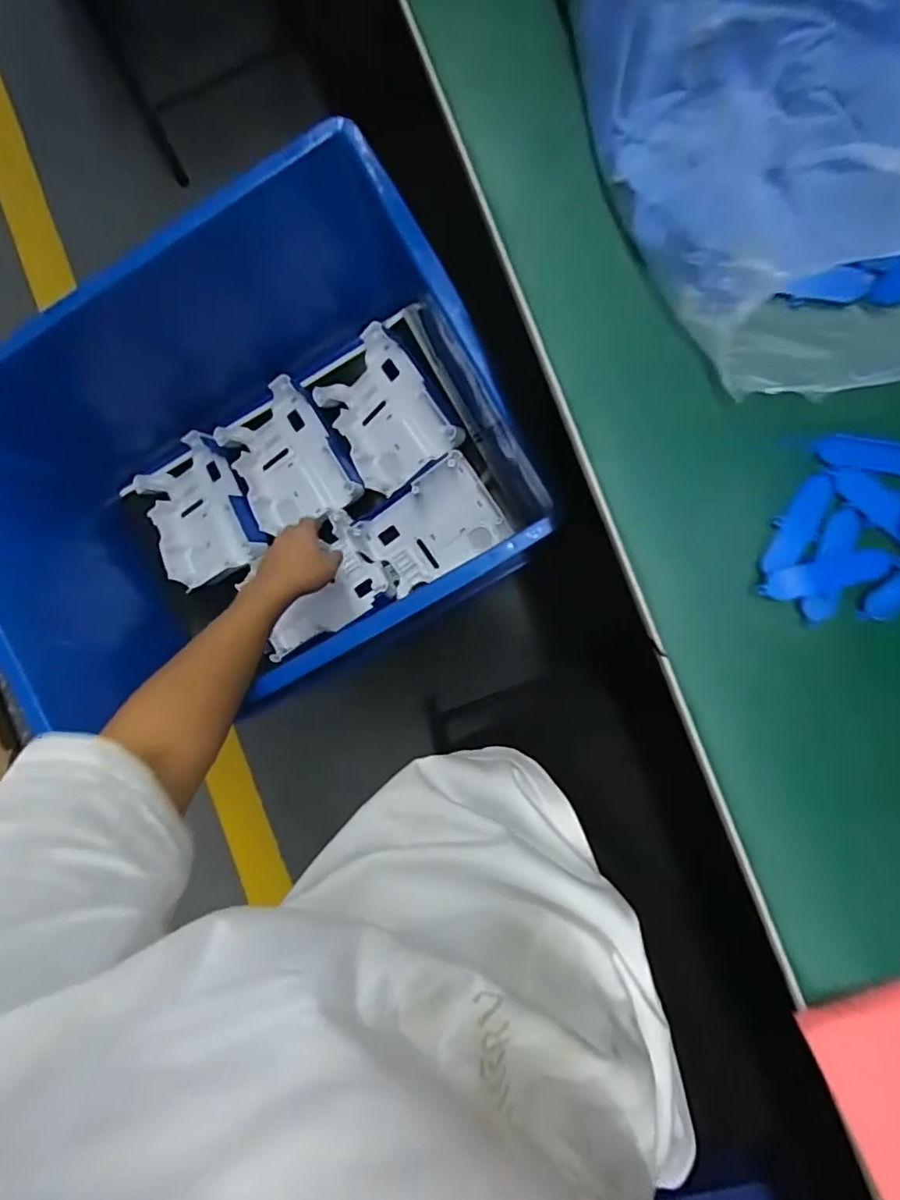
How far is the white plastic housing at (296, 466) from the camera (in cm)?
75.5
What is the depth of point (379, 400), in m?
0.705
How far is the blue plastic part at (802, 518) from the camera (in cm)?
26.4
